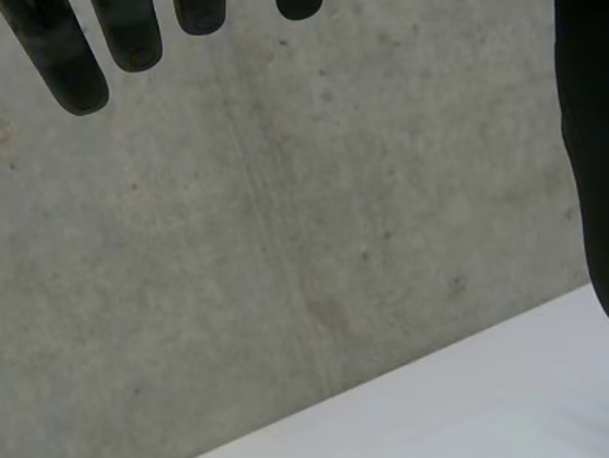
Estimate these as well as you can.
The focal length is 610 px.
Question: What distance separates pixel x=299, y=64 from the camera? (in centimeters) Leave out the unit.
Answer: 71.6

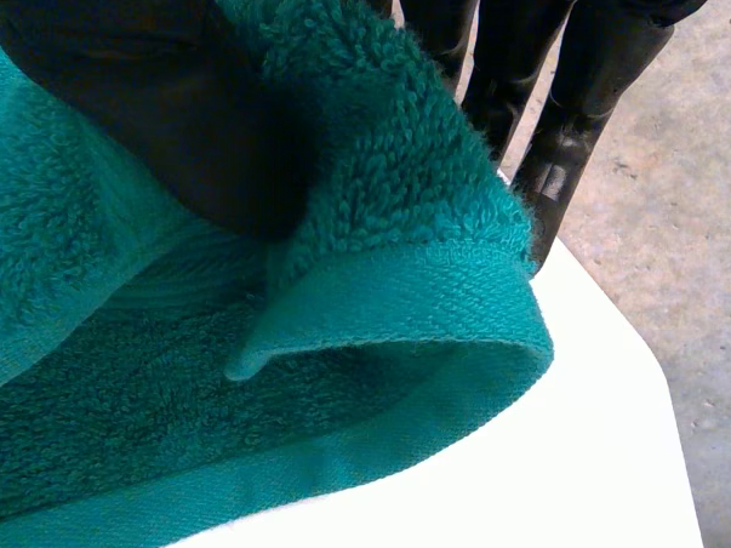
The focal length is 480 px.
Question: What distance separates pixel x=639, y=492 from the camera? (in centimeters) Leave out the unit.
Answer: 34.8

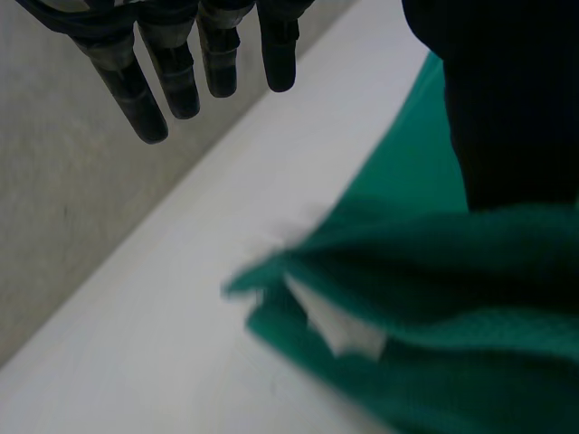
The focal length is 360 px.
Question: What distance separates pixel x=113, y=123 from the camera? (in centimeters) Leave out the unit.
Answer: 58.0

